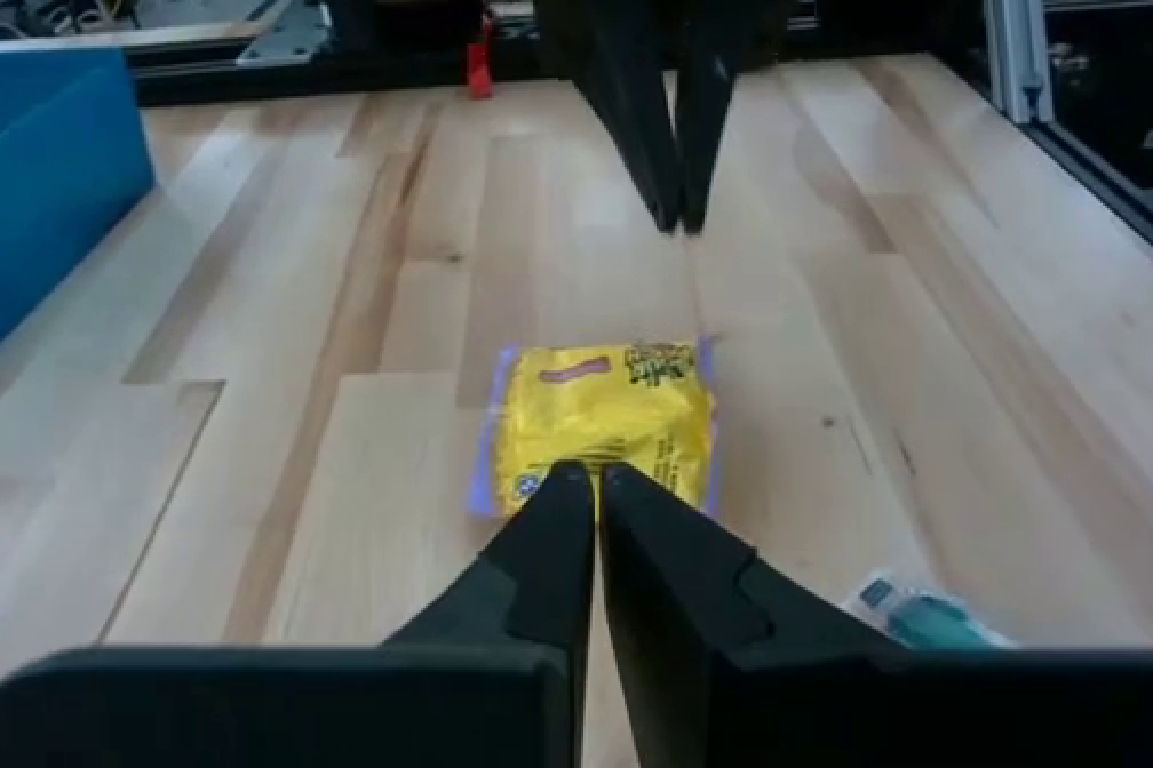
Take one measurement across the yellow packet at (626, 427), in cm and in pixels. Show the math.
Actual size ≈ 7.0 cm
Edges: (488, 431), (713, 425)
Size in pixels = √((713 - 488)² + (431 - 425)²) = 225 px
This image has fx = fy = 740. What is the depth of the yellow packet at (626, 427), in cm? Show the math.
Distance from the camera = focal length · actual size / size in pixels = 740 · 7.0 / 225 = 23.0 cm
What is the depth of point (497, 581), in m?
0.069
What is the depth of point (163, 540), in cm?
22.1
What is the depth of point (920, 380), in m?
0.247
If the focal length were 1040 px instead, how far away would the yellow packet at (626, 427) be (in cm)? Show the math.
Distance from the camera = focal length · actual size / size in pixels = 1040 · 7.0 / 225 = 32.4 cm
